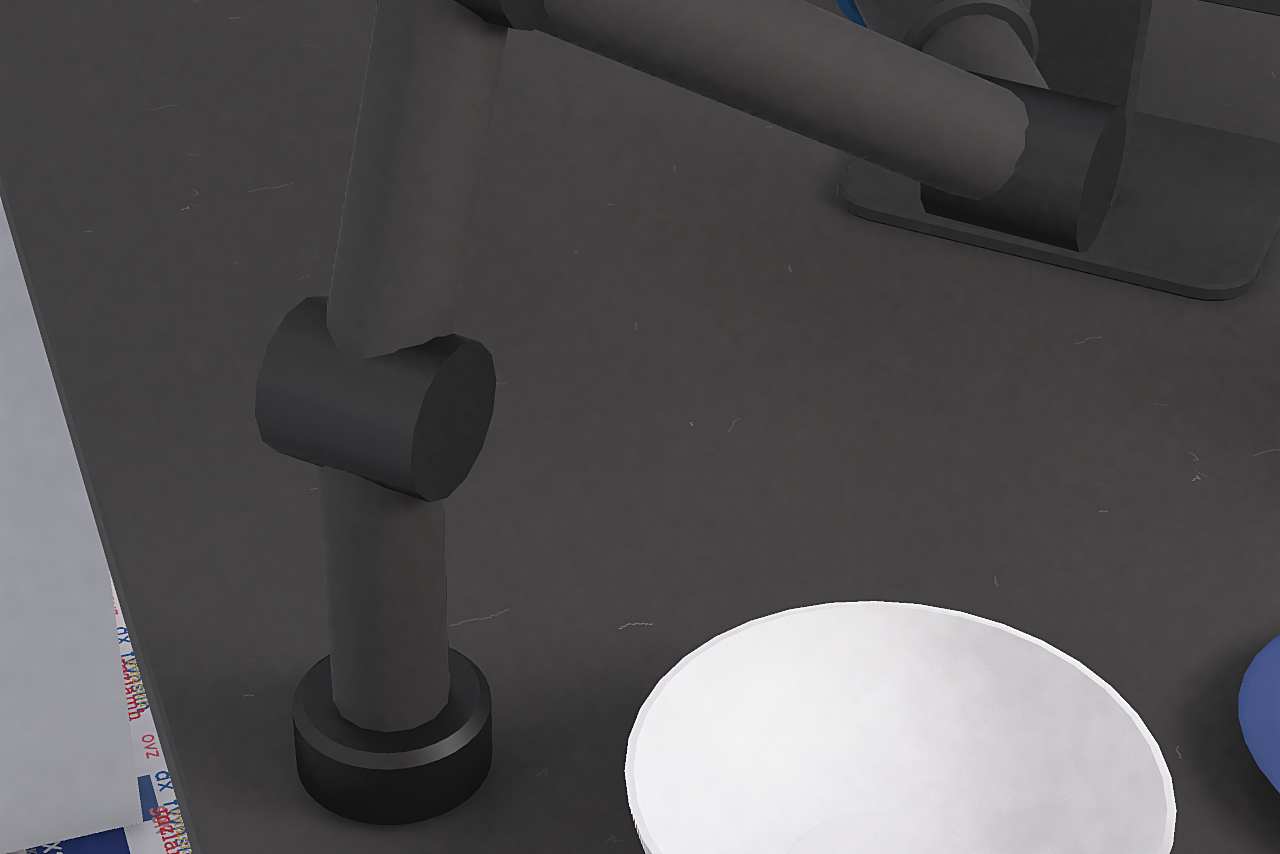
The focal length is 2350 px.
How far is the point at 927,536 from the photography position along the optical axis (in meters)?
1.00

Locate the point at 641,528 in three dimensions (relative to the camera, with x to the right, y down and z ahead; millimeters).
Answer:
(1, 43, 997)

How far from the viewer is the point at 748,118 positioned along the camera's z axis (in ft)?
4.29

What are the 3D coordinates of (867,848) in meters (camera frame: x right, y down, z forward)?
(0.081, 0.150, 0.839)

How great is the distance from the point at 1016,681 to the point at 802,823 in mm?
94

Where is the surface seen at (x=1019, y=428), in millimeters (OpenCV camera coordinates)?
(172, 1, 1065)

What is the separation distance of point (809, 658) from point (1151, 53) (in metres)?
0.65

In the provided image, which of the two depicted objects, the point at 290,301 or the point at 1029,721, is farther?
the point at 290,301

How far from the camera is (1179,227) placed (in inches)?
47.20

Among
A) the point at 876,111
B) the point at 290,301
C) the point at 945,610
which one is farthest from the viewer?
the point at 290,301

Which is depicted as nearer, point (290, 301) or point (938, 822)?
point (938, 822)

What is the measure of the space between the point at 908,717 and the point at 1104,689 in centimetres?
7.7

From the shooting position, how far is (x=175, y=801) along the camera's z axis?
216.0 centimetres

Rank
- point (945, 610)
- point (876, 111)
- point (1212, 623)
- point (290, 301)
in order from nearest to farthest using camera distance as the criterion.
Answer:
point (876, 111)
point (945, 610)
point (1212, 623)
point (290, 301)

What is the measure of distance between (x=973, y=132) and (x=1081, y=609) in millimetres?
231

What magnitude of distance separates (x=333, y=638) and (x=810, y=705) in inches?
7.02

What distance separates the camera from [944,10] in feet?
2.96

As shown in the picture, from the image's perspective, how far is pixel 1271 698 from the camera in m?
0.89

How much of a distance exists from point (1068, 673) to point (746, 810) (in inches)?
4.95

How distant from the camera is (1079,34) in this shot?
117.1 centimetres

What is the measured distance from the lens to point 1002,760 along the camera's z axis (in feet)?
2.81

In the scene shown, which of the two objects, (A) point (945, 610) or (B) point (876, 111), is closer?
(B) point (876, 111)

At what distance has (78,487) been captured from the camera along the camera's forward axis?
1910 mm
